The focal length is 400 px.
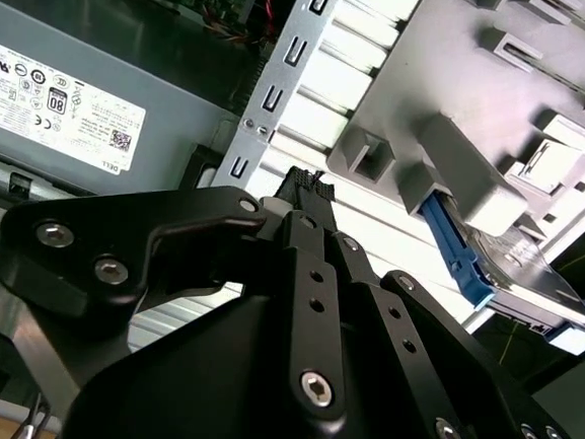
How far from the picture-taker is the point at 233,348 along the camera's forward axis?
7.3 cm

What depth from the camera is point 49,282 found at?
0.07 metres

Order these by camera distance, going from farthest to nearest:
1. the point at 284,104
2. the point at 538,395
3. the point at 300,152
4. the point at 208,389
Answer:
1. the point at 538,395
2. the point at 300,152
3. the point at 284,104
4. the point at 208,389

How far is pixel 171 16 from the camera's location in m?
0.29

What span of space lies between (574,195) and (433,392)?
15.89 inches

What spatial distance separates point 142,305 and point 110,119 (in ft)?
0.47

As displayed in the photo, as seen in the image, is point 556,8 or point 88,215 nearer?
point 88,215

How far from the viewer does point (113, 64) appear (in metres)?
0.18

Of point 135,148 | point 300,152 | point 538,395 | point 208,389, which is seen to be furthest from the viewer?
point 538,395

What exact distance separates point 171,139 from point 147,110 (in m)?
0.02

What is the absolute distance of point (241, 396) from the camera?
0.07 meters

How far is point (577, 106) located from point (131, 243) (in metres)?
0.39

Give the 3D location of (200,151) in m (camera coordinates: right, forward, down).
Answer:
(-0.046, 0.200, -0.034)

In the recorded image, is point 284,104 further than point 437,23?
No

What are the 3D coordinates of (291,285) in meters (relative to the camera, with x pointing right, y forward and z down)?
(0.000, 0.087, 0.014)

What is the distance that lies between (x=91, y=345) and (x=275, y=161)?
0.32 m

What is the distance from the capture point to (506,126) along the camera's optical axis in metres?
0.35

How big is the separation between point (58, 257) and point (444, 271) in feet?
1.42

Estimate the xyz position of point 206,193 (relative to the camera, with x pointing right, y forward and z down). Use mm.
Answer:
(-24, 109, -7)

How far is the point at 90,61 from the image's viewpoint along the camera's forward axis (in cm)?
18.4

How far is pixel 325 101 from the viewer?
347mm

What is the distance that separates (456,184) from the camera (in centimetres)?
27.1

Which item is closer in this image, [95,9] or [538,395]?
[95,9]
